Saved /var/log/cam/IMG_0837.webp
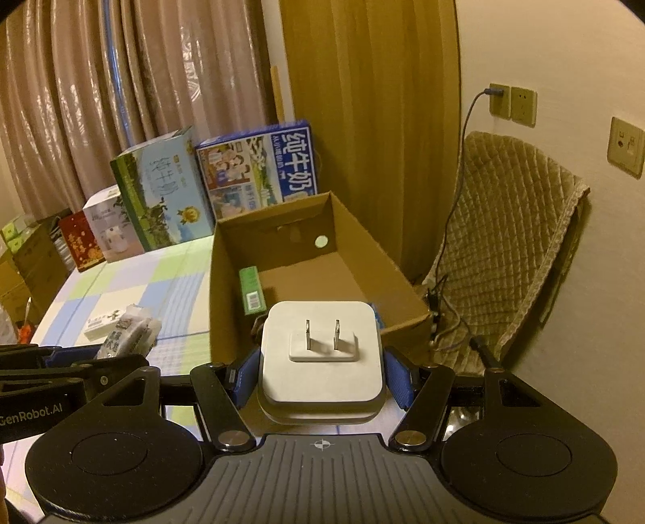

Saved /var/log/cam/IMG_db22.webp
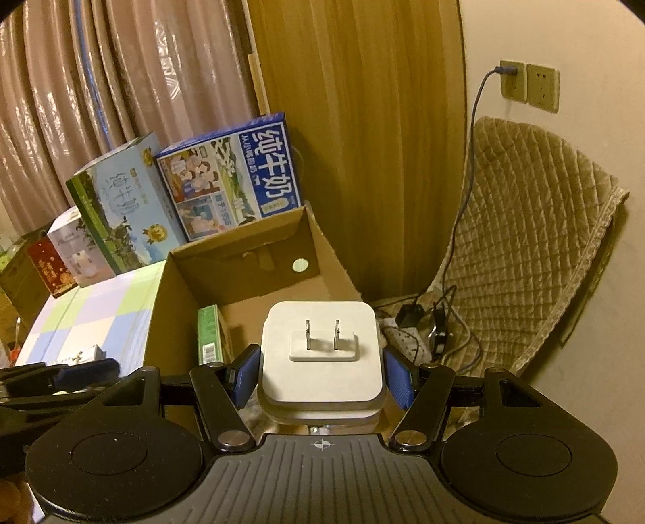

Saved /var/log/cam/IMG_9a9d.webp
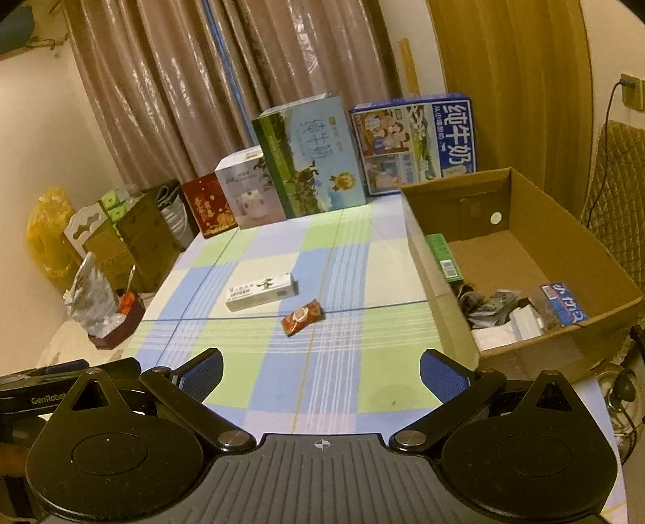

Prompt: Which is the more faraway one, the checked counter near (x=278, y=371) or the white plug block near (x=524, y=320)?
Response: checked counter

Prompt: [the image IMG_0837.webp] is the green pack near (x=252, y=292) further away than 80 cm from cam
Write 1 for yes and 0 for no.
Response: 0

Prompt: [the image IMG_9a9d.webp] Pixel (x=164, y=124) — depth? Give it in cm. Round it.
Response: 139

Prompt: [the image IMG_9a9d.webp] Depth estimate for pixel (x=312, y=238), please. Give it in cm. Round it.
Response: 65

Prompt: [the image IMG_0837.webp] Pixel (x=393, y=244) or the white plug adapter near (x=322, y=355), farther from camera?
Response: pixel (x=393, y=244)

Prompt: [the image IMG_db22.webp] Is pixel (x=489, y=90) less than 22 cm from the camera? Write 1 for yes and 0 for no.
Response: 0

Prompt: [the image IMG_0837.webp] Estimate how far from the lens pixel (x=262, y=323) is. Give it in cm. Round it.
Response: 41

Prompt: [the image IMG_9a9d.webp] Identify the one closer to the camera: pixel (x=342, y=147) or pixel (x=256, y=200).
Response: pixel (x=342, y=147)

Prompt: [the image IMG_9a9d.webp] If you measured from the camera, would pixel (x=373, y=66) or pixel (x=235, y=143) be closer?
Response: pixel (x=373, y=66)

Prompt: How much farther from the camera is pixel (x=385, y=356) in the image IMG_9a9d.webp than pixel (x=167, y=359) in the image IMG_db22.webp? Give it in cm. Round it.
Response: 9

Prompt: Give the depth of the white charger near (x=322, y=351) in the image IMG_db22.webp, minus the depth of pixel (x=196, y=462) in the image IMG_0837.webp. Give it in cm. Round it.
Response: 8

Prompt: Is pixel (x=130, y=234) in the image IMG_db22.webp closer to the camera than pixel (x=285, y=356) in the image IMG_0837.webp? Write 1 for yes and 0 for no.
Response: 0

